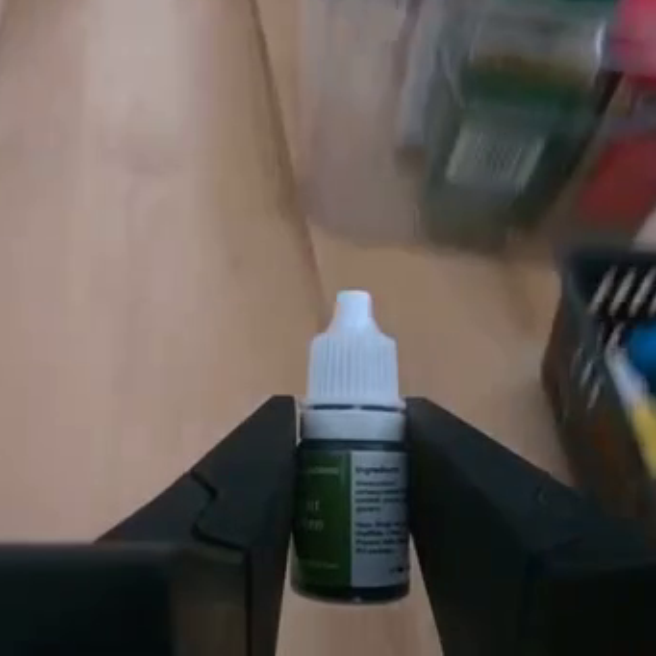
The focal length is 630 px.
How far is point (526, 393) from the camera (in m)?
0.220
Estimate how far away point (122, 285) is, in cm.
23.4
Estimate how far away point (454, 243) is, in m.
0.254
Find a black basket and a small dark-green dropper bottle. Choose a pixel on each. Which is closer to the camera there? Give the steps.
Black basket: at (595, 356), depth ≈ 17.3 cm
Small dark-green dropper bottle: at (353, 468), depth ≈ 9.1 cm
Compare the depths: 9.1 < 17.3
Closer to the camera: small dark-green dropper bottle
